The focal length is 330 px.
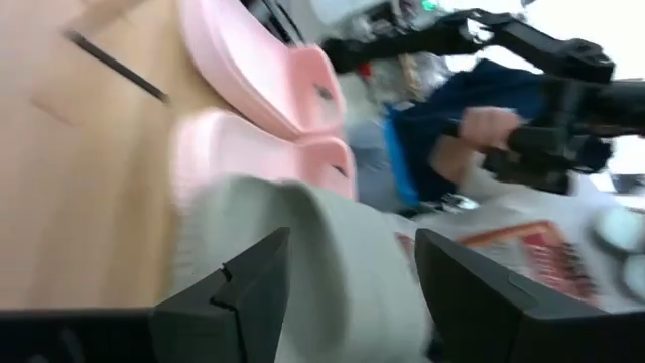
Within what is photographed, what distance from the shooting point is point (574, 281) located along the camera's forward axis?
0.65 meters

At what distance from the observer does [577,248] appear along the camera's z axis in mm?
676

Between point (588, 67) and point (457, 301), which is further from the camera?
point (588, 67)

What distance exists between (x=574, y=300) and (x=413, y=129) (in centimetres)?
118.6

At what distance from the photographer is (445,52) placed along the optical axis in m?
0.67

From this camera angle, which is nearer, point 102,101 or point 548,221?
point 102,101

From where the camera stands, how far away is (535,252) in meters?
0.70

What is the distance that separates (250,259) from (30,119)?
27.9 cm

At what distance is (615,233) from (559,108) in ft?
1.40

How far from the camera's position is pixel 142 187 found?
1.072ft

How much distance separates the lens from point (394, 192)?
124.7 centimetres

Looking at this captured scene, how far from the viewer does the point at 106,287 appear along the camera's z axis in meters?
0.27

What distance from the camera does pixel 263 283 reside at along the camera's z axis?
0.236 ft

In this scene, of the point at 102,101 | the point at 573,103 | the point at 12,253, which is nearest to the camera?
the point at 12,253

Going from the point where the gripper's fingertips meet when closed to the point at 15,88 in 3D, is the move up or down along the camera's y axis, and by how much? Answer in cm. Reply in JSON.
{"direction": "up", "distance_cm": 9.2}

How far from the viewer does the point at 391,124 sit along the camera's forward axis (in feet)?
4.09

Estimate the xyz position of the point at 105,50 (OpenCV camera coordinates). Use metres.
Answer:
(-0.220, -0.134, 0.322)

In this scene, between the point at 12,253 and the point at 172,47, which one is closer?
the point at 12,253

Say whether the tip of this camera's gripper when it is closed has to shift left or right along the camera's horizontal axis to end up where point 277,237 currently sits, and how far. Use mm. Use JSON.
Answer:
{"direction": "left", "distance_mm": 24}

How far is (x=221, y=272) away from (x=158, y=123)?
347mm

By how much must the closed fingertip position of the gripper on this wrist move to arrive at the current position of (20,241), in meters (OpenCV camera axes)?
(-0.223, 0.021, 0.116)

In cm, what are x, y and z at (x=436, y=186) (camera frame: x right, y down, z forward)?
(39.6, 0.5, 115.6)

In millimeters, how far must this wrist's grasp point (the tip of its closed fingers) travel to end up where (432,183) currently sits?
1120

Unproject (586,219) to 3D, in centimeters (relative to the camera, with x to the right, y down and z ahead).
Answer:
(56.6, 7.5, 70.0)

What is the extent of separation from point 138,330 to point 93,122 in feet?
1.08

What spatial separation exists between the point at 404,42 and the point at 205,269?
2.177ft

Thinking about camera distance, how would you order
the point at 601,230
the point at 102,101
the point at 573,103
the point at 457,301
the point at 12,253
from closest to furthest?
the point at 457,301 < the point at 12,253 < the point at 102,101 < the point at 573,103 < the point at 601,230
